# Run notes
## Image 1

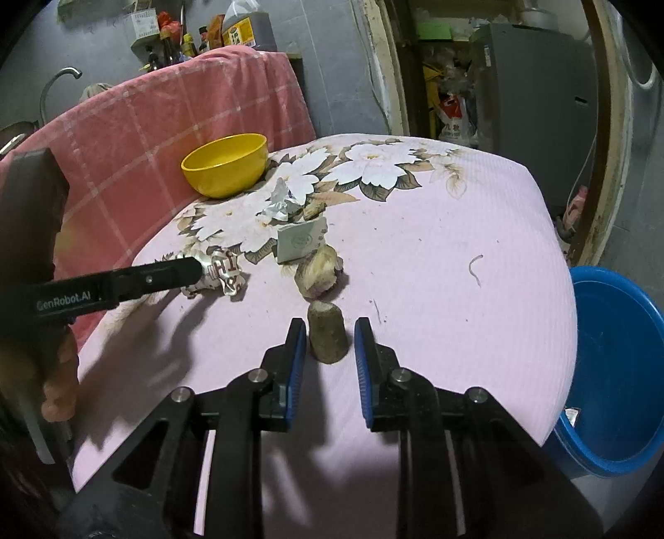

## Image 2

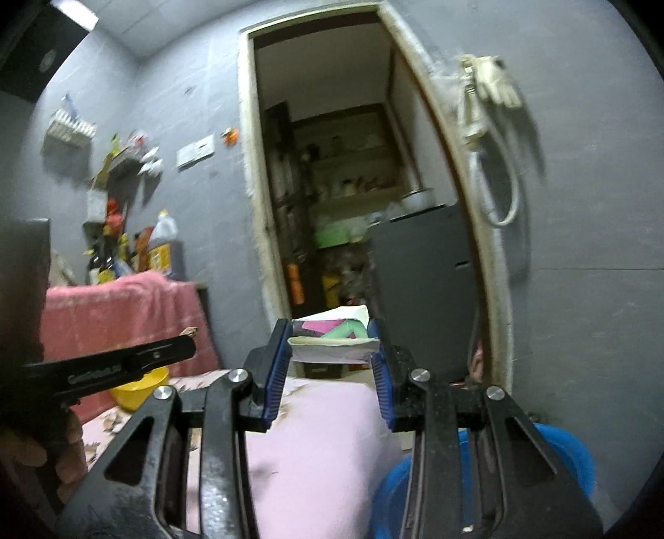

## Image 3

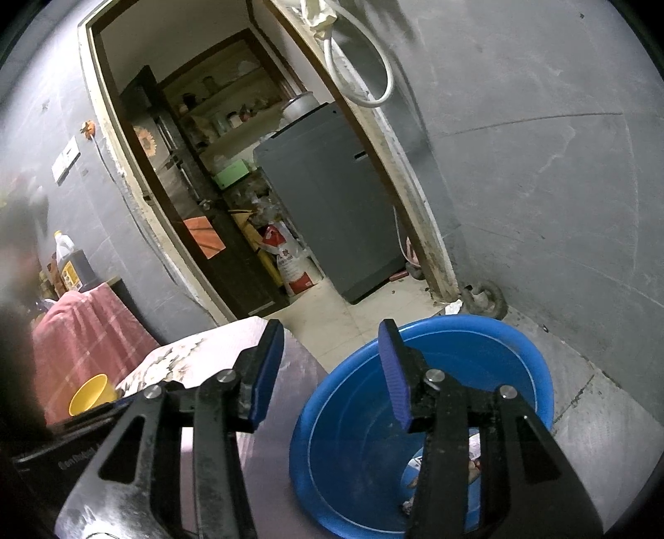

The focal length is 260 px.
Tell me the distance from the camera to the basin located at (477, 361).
Around 255 mm.
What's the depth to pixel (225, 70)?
Around 1491 mm.
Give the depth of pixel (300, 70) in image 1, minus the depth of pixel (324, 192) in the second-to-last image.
-1489 mm.
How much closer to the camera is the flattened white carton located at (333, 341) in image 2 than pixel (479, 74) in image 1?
684 mm.
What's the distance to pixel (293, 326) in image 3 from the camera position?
Around 1352 mm.
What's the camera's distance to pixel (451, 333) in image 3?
Around 271 mm.
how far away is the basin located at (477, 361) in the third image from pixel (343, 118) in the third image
Around 1039 mm.
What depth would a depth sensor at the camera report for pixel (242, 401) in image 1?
Around 62 mm.
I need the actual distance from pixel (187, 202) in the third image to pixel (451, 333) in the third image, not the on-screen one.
Around 1540 mm.
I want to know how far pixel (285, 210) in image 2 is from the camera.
Around 1622 mm.
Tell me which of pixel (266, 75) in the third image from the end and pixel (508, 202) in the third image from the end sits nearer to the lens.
Pixel (508, 202) in the third image from the end.
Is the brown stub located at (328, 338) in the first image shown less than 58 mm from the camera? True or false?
False.
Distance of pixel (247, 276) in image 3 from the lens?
Around 1484 mm.
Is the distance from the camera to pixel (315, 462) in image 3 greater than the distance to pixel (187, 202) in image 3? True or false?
False.
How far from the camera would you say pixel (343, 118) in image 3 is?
Around 972 mm.
